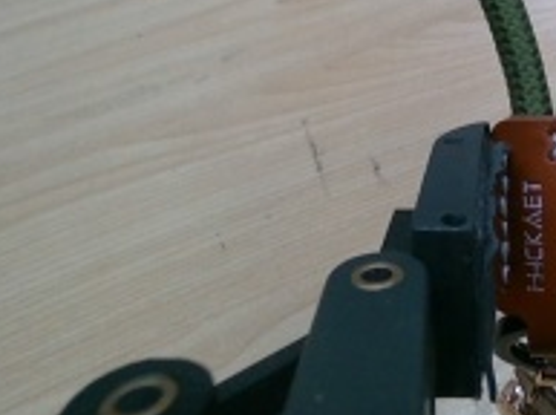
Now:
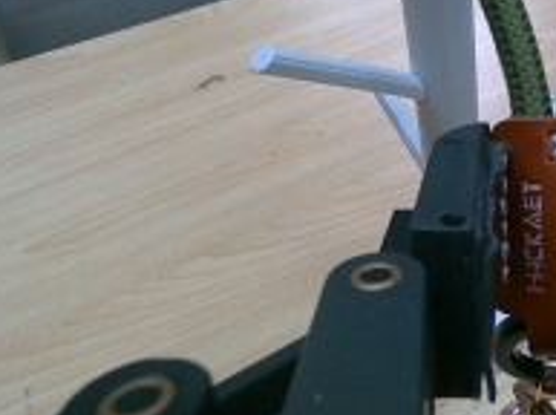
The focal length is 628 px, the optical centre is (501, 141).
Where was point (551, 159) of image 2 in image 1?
moved
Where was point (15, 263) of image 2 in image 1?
[270, 12]
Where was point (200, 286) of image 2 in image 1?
[450, 47]
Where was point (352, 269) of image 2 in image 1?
on the gripper
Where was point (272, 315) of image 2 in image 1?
hidden
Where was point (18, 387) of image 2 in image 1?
[295, 117]
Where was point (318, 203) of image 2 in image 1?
out of view
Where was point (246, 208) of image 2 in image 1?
out of view
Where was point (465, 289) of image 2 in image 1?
on the gripper
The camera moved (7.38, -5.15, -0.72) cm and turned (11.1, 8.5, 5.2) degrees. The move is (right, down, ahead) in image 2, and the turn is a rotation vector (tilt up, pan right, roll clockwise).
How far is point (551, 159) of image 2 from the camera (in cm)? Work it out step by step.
Match in image 1: it moved, so can't triangulate
Estimated depth ~ 9.5 cm
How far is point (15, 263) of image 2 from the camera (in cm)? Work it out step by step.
Match in image 1: (270, 12)
Lens distortion: too large to triangulate
Estimated depth ~ 30.0 cm
